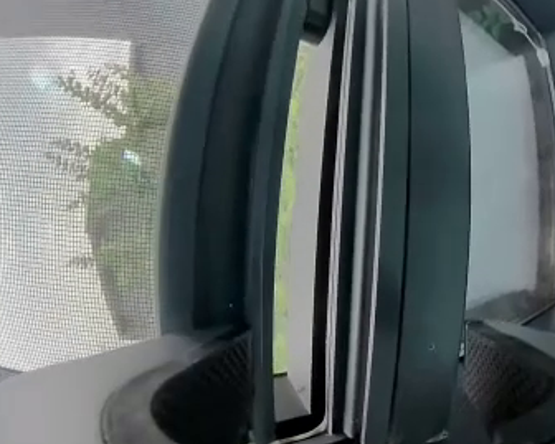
> The point at (x=218, y=220) or the bar near (x=374, y=195): which one is farther away from the camera?
the bar near (x=374, y=195)
> The point at (x=342, y=35) or the point at (x=166, y=255): which one is farther away from the camera?
the point at (x=342, y=35)
> Next, the distance between the point at (x=218, y=220) and the bar near (x=374, y=195). A rough figure will do.
approx. 0.07 m
> Give the depth of the point at (x=440, y=197) relative to the camera. A rough figure will do.
approx. 0.13 m
> what's the real distance the point at (x=440, y=197) to the point at (x=332, y=136)
A rough figure will do.
approx. 0.08 m
> How far into the scene is the point at (x=332, y=136), counting from the camera? A rough figure will do.
approx. 0.13 m
